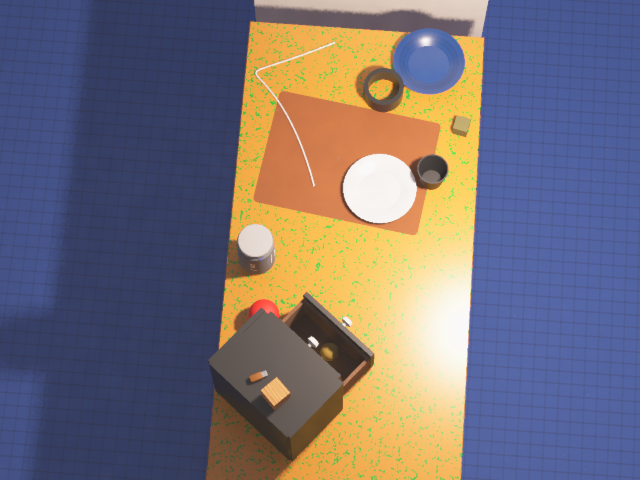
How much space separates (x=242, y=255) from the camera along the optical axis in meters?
4.27

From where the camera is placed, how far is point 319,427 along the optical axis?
4197 millimetres

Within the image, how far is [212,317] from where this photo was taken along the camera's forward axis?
5.03m

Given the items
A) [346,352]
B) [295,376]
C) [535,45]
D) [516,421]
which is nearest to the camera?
[295,376]

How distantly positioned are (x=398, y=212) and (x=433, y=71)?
383 mm

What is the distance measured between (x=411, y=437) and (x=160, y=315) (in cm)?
103.7

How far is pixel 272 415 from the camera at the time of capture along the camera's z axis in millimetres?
4006

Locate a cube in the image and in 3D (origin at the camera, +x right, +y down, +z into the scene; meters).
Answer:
(275, 393), at (-0.096, 0.332, 3.975)

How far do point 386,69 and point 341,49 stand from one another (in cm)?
14.1

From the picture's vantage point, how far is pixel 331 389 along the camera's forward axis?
4.02 meters

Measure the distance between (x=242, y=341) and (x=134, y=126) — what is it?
1314mm

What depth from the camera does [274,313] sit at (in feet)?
14.08

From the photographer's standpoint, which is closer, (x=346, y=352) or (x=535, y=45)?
(x=346, y=352)

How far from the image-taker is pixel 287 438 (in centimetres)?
400.4

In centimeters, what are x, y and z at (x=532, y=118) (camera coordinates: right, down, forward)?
(60.2, -34.4, 520.3)

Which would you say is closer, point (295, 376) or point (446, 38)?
point (295, 376)

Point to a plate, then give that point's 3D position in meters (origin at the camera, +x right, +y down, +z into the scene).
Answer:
(379, 188), at (0.144, -0.125, 4.443)

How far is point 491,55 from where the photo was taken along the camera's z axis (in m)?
5.26

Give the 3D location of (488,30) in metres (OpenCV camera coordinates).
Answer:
(0.485, -0.603, 5.287)
